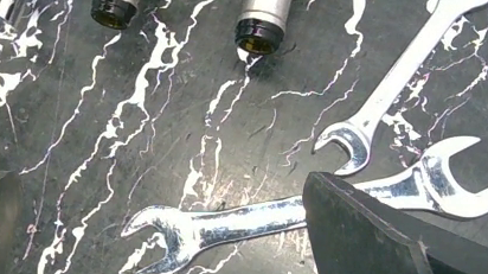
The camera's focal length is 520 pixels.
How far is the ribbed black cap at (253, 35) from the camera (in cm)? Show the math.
Real span ~ 2.6 cm
Opposite edges: (236, 31), (280, 42)
Apparent span = sqrt((280 - 236)**2 + (42 - 31)**2) = 45 px
Distance from the camera = focal length * real span / apparent span = 520 * 2.6 / 45 = 30.0 cm
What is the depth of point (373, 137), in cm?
31.7
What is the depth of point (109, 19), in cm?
33.1
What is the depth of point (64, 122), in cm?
35.5
